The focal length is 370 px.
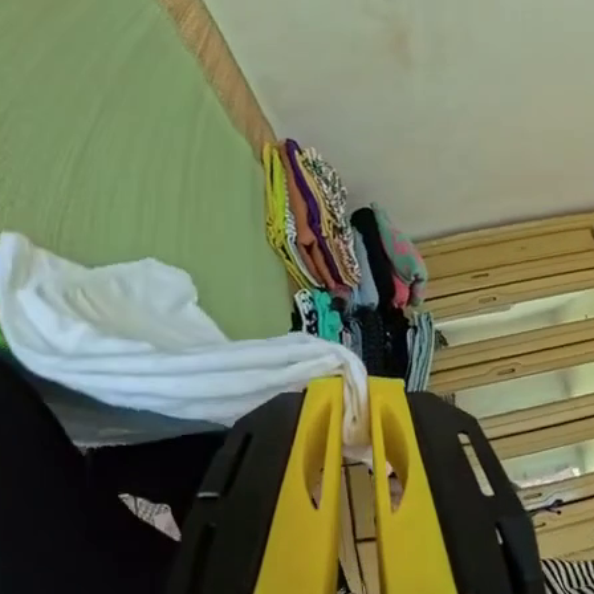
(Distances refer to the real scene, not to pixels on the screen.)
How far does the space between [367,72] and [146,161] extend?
1036mm

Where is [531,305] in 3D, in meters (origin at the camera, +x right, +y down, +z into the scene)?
(1.340, -0.007, 1.898)

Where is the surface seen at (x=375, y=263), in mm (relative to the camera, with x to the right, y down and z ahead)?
(356, -161, 1704)

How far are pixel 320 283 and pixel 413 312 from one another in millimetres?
601

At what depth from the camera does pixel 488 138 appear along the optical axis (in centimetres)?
157.3

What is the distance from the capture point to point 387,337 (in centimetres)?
157.9

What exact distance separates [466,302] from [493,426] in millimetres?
721

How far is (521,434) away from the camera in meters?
1.631

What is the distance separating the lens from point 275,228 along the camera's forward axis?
3.979 ft

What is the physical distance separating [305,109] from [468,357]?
4.905ft

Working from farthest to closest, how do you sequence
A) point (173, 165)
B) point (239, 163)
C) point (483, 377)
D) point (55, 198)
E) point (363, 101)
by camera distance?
point (483, 377), point (363, 101), point (239, 163), point (173, 165), point (55, 198)

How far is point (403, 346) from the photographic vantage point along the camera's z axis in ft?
5.098

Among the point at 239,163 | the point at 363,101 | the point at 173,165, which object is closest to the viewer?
the point at 173,165

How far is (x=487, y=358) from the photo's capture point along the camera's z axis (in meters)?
1.863

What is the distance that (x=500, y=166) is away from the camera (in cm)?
172.6

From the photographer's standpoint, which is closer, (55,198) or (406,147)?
(55,198)

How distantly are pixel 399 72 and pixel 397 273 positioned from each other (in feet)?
2.850

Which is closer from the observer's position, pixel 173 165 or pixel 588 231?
pixel 173 165

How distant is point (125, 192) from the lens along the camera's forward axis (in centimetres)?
57.2

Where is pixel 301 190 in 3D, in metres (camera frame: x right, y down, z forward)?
(0.009, -0.361, 1.263)

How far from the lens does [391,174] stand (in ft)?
5.967

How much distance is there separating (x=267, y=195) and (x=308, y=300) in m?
0.385

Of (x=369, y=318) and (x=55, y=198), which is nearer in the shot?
(x=55, y=198)
